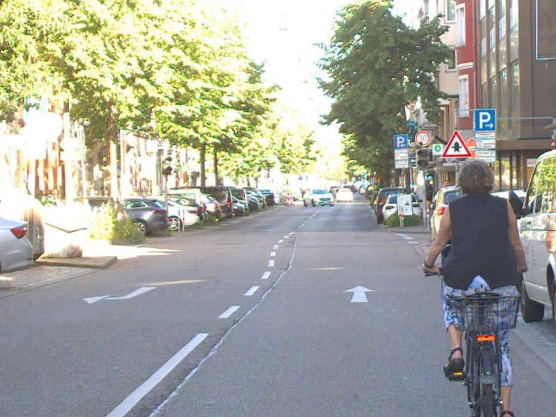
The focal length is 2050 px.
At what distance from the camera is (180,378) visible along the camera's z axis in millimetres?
16547

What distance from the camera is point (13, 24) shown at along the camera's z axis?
38459 mm

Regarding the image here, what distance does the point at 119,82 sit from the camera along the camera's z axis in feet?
209

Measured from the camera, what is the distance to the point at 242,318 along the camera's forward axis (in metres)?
23.7

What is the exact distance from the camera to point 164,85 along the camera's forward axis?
2939 inches

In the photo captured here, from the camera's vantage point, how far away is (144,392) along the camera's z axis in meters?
15.4
